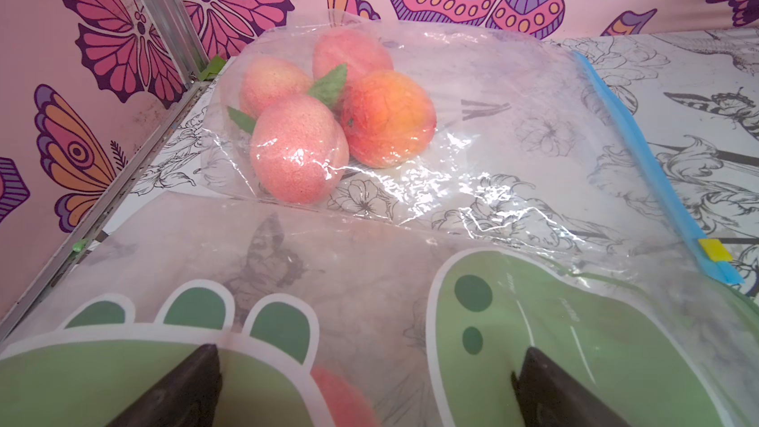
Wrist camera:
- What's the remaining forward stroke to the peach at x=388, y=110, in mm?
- In the gripper's forward direction, the gap from the tips to the peach at x=388, y=110 measures 148 millimetres.
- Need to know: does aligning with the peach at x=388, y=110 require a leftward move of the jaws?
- no
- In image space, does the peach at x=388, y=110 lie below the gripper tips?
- No.
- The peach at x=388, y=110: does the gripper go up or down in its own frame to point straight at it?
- In gripper coordinates, the vertical direction toward the peach at x=388, y=110 is up.
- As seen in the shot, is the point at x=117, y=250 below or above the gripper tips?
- The point at x=117, y=250 appears above the gripper tips in the shot.
